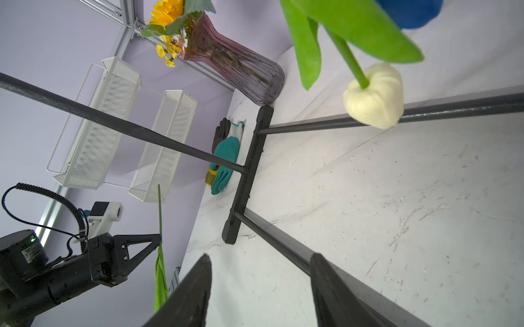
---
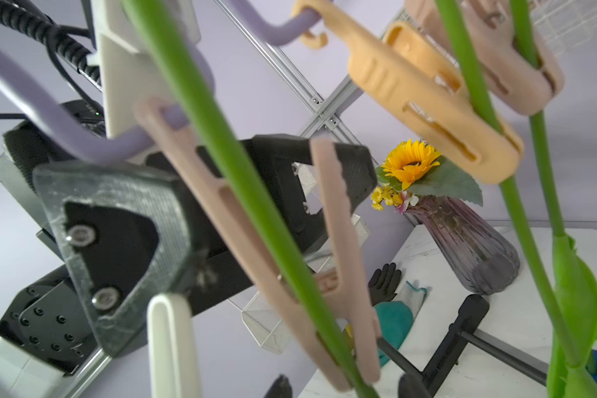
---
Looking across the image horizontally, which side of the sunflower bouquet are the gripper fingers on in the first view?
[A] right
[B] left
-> A
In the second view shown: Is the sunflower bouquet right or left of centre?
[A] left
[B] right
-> B
